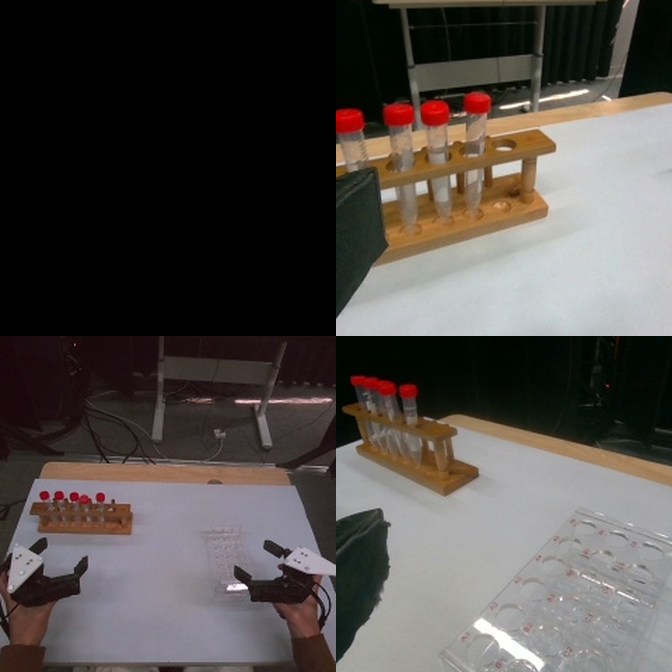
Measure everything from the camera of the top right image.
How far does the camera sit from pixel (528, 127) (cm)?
Approx. 54.4 cm.
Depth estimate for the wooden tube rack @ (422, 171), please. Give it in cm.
Approx. 23.9 cm.
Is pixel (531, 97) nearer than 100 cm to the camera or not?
No.
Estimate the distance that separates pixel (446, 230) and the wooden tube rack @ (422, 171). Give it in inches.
Approx. 2.9 in.
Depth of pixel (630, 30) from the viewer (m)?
Approx. 2.575 m.
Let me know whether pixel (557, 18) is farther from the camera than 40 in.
Yes.
